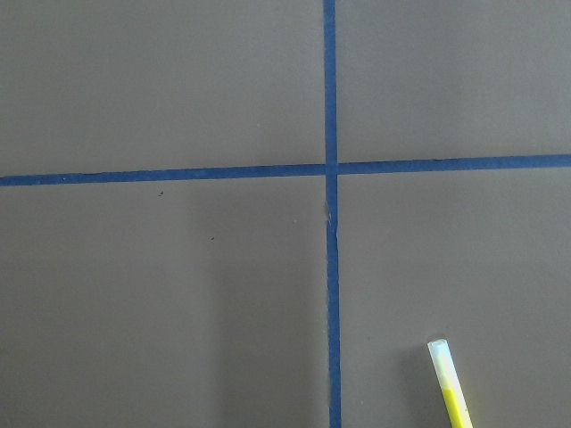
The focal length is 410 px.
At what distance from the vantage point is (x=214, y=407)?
37.8 cm

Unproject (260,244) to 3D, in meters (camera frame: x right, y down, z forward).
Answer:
(-0.022, 0.029, 0.370)

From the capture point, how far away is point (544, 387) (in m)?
0.34

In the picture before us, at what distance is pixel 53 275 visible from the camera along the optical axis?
15.84 inches

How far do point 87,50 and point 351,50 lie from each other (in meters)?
0.25

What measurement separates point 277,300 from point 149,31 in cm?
27.8

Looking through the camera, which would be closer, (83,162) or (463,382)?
(463,382)

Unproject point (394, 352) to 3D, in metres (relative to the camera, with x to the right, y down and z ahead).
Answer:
(0.093, 0.120, 0.353)

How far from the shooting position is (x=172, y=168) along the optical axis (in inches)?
15.10

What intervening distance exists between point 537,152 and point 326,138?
0.566ft

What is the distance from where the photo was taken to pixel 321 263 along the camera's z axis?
14.25 inches

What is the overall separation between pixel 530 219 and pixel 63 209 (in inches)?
16.57

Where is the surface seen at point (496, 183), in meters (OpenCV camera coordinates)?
(0.174, -0.024, 0.339)

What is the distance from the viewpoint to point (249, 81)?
1.218 feet

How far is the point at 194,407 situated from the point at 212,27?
1.154ft

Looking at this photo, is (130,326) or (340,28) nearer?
(340,28)

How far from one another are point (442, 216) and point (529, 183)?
0.07 metres

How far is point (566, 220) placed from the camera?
0.33 metres

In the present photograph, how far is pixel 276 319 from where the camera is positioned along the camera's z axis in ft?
1.21

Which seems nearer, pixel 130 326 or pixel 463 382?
pixel 463 382

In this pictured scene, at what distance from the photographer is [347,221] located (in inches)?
14.09
